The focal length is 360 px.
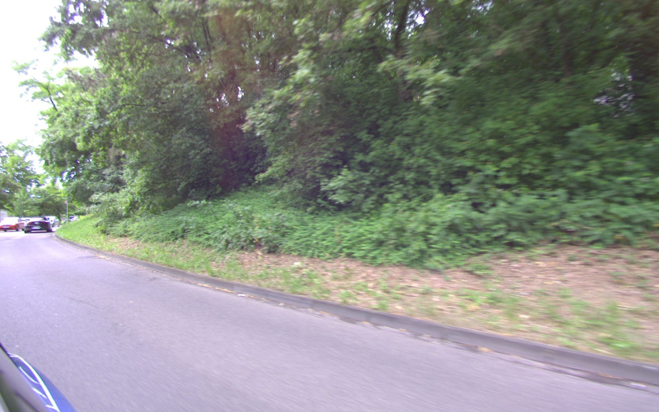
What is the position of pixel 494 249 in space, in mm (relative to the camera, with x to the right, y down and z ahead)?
(2628, 680, 5714)

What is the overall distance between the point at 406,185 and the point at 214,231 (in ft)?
18.6

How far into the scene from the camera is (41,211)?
211 feet

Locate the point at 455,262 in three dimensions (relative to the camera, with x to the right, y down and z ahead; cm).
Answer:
(197, 86, 563)

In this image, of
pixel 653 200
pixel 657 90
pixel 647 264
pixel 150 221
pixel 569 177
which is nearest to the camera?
pixel 647 264

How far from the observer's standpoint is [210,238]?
33.3 ft

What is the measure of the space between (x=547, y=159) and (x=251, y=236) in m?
6.39

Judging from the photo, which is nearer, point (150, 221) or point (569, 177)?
point (569, 177)

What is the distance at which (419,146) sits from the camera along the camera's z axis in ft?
26.4

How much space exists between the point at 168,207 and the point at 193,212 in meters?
3.93

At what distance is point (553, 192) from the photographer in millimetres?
5755

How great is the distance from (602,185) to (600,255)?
1.37 m

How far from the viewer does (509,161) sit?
6.08 metres

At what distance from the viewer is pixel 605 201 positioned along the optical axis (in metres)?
5.16

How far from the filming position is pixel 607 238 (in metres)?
5.04

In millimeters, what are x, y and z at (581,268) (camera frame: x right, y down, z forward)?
(3259, 780, 4646)

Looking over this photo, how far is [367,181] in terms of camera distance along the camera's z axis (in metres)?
7.58

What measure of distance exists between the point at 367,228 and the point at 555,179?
3.24 meters

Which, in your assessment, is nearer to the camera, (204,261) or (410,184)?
(410,184)

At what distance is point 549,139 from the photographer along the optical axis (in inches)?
245

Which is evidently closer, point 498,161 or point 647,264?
point 647,264

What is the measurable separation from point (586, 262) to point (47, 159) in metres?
38.2

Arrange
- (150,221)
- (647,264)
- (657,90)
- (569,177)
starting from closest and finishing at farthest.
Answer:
(647,264) → (569,177) → (657,90) → (150,221)
